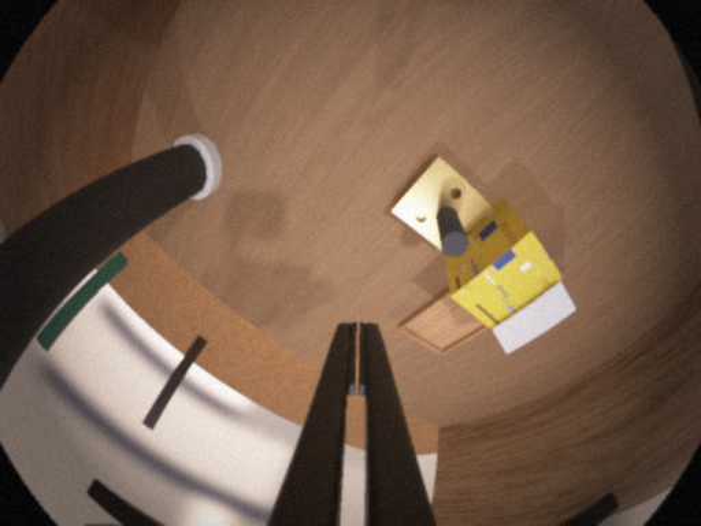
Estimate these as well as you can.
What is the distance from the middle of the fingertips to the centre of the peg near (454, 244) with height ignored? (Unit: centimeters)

5.9 cm.

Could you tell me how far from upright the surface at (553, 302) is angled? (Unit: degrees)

52 degrees.

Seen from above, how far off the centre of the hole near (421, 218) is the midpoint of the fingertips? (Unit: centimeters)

3.5 cm.

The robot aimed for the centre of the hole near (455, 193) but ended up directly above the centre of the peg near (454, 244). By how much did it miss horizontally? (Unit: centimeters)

2.6 cm.

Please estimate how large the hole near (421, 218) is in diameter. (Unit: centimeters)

1.2 cm.

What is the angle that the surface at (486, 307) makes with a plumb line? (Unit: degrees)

90 degrees.

